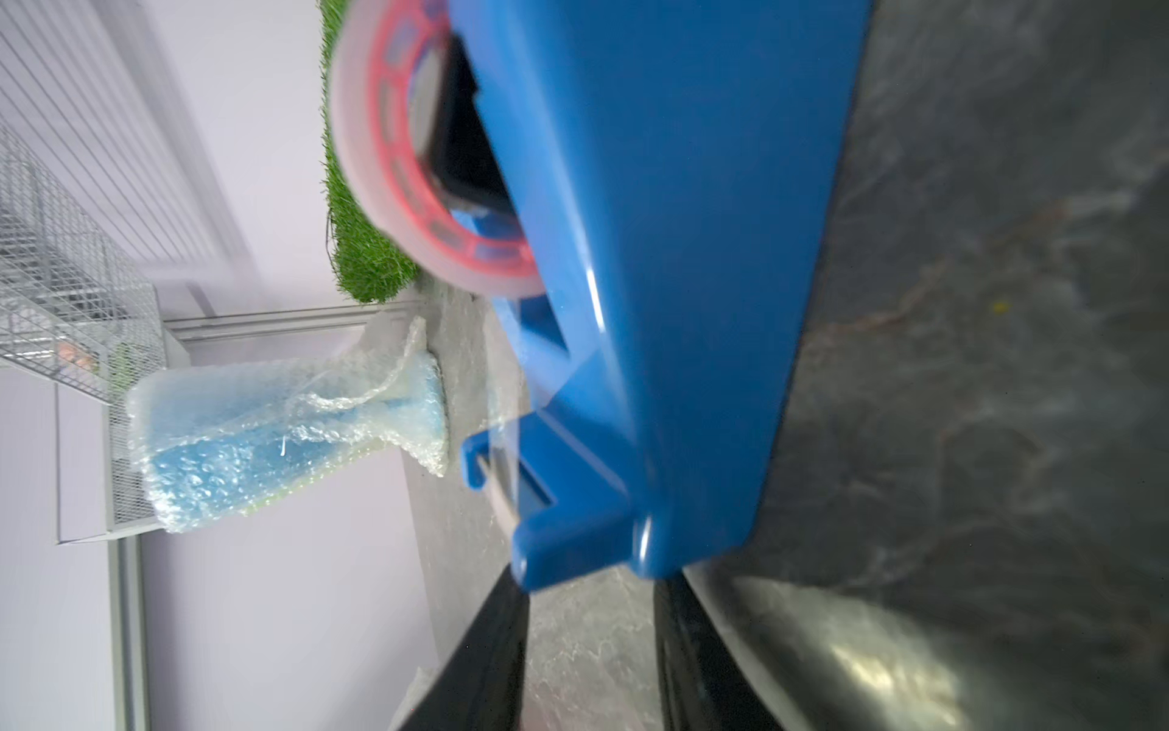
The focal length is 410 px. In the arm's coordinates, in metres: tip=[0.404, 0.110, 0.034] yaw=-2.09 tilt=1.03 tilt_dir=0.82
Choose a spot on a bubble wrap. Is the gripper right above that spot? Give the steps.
Bubble wrap: pixel (237, 432)
Where the gripper would land: (665, 552)
Gap right in the image ≈ -0.244 m
Gap up in the image ≈ -0.037 m, ignoring height (the point only appears above the landing spot because of the viewpoint)
Image right, in the arm's axes = (cos(yaw), sin(yaw)) = (cos(-2.09), sin(-2.09)) = (-0.496, -0.868)
Image up, in the arm's axes = (-sin(yaw), cos(yaw)) = (0.868, -0.496)
Move = gap right * image right + gap up * image up = -0.244 * (-0.496, -0.868) + (-0.037) * (0.868, -0.496) = (0.089, 0.230) m
Goal = tip + move = (0.404, 0.110) + (0.089, 0.230) = (0.493, 0.340) m
Distance to move = sqrt(0.089^2 + 0.230^2) = 0.247 m
Lined up (within 0.02 m)? 0.247 >= 0.02, so no
